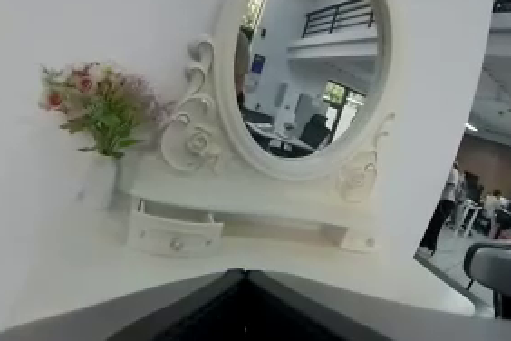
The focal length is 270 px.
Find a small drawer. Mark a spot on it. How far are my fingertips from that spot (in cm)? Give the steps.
Where the fingertips would meet: at (259, 271), depth ≈ 11.0 cm
Small drawer: at (182, 224), depth ≈ 48.5 cm
Ahead = object depth - fingertip depth = 48.5 - 11.0 = 37.5 cm
Right of the fingertips ≈ -11.7 cm
Down from the fingertips ≈ 9.1 cm
Total distance = √(ahead² + right² + down²) = √(37.5² + (-11.7)² + 9.1²) = 40.3 cm
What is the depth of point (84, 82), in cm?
42.3
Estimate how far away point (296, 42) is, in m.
0.679
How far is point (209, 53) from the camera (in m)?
0.579
